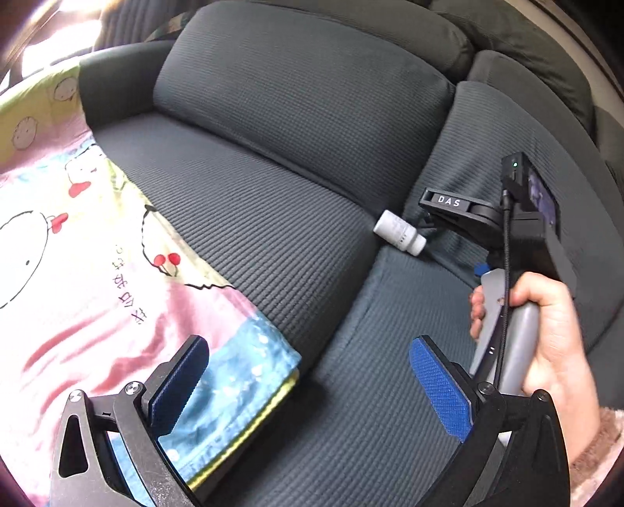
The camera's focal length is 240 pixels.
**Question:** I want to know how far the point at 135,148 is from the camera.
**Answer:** ~29.9 cm.

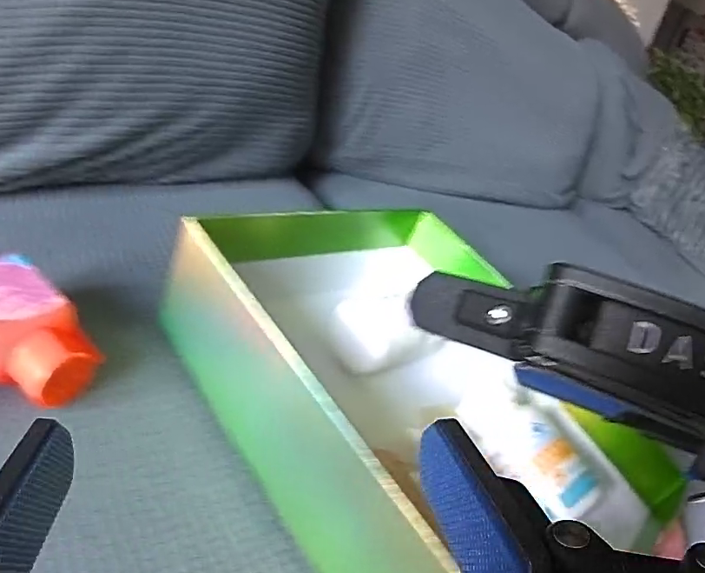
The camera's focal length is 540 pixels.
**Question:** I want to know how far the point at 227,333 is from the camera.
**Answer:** ~23.7 cm.

